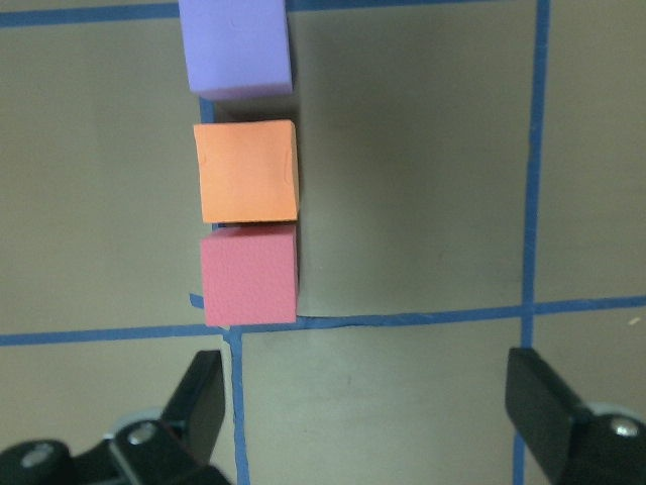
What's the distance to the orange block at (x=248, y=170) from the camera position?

0.298 metres

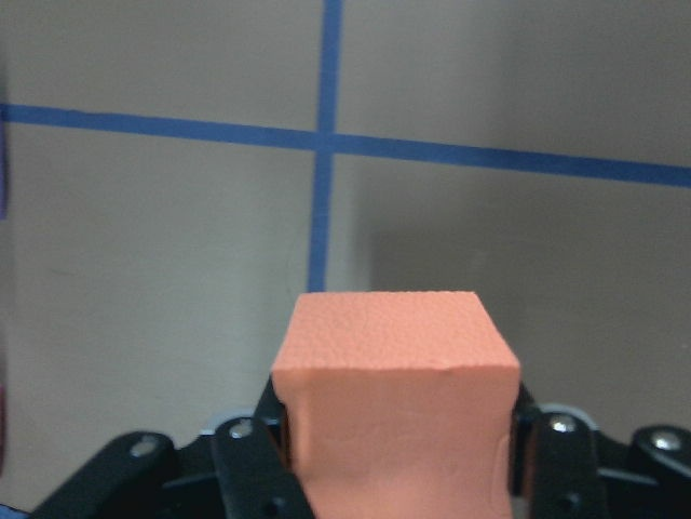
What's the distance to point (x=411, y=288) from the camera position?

0.263 metres

